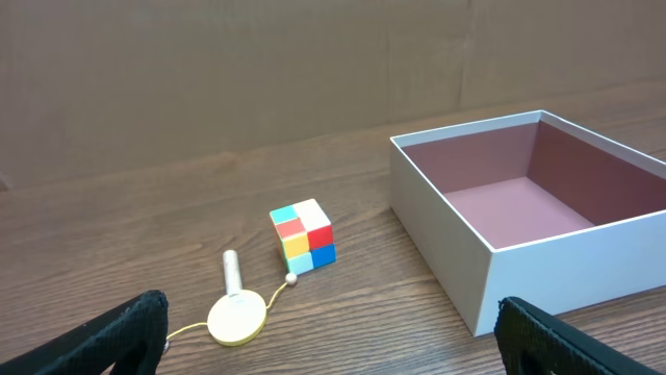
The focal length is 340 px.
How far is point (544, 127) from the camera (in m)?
0.390
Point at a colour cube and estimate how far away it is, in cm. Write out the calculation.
Location: (302, 223)
Endpoints: (295, 204), (314, 268)
Size in pixels = √((314 - 295)² + (268 - 204)²) = 67 px
Physical size ≈ 6.7 cm
Depth = focal length × physical size / size in pixels = 340 × 6.7 / 67 = 34.0 cm
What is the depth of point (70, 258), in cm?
39.2
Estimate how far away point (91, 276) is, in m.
0.363
